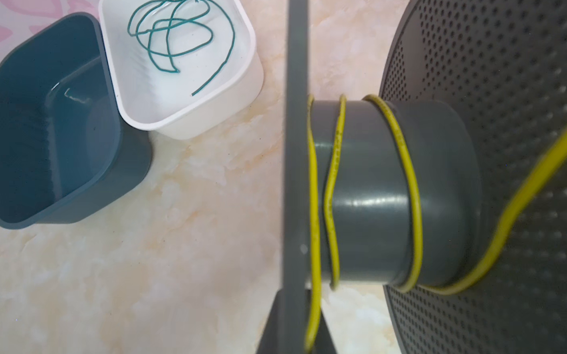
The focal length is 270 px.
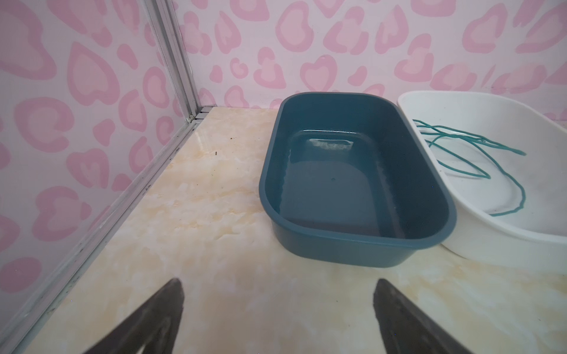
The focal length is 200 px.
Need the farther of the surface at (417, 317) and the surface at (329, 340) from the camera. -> the surface at (329, 340)
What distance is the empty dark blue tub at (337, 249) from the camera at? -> 0.163 metres
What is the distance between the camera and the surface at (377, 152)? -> 0.301 metres
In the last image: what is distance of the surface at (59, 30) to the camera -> 0.237 metres
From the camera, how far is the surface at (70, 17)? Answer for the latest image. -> 0.247 metres
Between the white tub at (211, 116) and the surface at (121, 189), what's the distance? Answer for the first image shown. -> 0.131 metres
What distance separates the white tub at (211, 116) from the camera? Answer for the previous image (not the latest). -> 0.297 metres
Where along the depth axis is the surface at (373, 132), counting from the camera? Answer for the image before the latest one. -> 0.102 metres
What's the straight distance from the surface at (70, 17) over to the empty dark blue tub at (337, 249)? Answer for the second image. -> 0.400 metres
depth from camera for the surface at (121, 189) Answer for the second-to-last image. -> 0.317 metres
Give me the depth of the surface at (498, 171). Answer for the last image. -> 0.269 metres
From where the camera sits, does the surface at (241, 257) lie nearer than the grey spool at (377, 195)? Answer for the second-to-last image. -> no
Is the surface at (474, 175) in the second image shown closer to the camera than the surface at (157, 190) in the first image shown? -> yes
